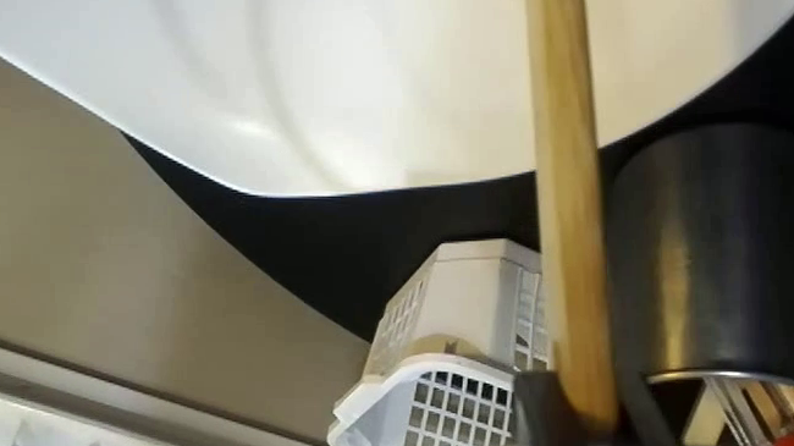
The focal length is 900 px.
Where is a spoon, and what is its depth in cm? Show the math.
Pixel: (566, 133)
Edges: (537, 175), (599, 170)
Apparent span = sqrt((599 - 537)^2 + (175 - 170)^2) = 62 px
True span: about 1.1 cm
Distance from the camera = focal length * true span / apparent span = 900 * 1.1 / 62 = 16.0 cm
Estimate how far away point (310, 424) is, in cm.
75.6
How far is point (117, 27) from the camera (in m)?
0.304
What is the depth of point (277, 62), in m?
0.328
